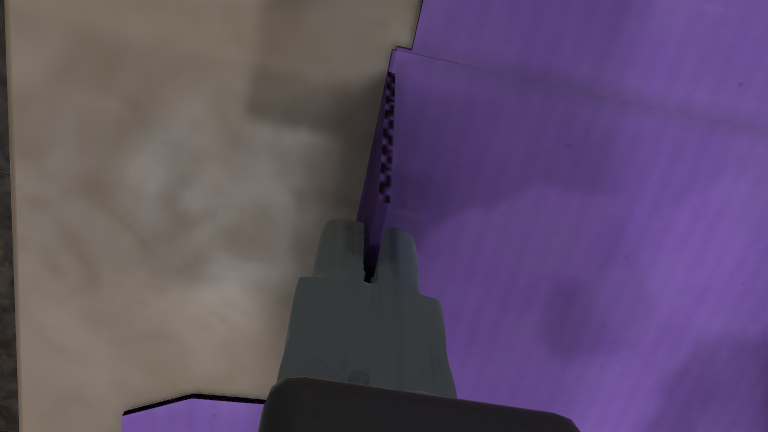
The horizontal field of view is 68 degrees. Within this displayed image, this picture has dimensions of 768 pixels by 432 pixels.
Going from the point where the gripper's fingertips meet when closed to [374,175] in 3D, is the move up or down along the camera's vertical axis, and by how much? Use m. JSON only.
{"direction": "up", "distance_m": 0.024}

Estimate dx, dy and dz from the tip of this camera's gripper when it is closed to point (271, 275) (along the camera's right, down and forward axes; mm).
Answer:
(-33, 7, 42)

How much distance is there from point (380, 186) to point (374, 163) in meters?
0.024

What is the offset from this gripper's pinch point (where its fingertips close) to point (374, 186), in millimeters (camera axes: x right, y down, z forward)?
(4, -21, -15)

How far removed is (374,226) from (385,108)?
0.133 feet

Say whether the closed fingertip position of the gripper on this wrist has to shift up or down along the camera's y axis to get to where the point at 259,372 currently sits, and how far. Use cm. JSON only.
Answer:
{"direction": "down", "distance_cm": 4.5}

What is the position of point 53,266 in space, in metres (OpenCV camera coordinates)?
(-0.112, 0.017, 0.195)

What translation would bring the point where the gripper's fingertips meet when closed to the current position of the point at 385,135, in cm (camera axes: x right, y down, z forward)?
(0.7, -3.4, -1.1)

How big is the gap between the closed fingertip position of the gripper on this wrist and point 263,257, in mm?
52

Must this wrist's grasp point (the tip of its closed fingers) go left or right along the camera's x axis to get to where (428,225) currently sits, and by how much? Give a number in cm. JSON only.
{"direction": "right", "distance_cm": 2.1}

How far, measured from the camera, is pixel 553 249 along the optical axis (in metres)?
0.196

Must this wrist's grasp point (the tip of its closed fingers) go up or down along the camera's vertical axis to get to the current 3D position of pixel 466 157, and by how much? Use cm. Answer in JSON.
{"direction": "up", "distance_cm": 3.2}

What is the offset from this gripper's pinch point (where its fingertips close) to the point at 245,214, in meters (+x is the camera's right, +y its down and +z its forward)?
(-0.039, -0.014, 0.033)

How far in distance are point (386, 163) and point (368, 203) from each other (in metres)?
0.016

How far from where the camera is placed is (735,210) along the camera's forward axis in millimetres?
192

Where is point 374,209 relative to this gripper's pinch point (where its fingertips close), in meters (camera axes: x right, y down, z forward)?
(0.004, -0.015, -0.026)

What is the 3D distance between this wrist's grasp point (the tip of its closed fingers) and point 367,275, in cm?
2.2

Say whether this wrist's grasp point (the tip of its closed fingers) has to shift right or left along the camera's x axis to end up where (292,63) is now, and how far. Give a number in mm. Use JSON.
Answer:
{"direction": "left", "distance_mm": 21}

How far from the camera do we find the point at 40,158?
0.180 m

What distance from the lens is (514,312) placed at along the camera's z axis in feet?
0.675
